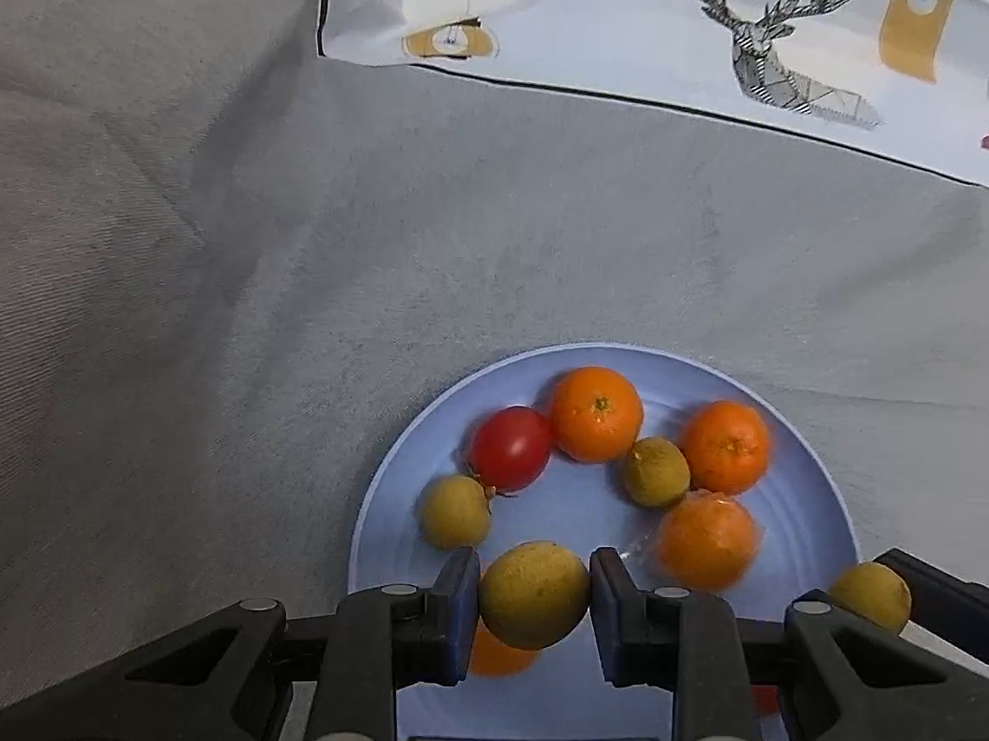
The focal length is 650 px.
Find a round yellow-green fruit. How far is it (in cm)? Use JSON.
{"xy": [531, 591], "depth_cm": 13.7}
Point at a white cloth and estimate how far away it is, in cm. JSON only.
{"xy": [731, 2], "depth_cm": 43.6}
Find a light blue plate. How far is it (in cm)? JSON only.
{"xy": [384, 513], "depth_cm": 22.7}
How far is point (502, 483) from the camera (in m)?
0.24
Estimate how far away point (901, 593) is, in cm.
15.2
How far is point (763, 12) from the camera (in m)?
0.44
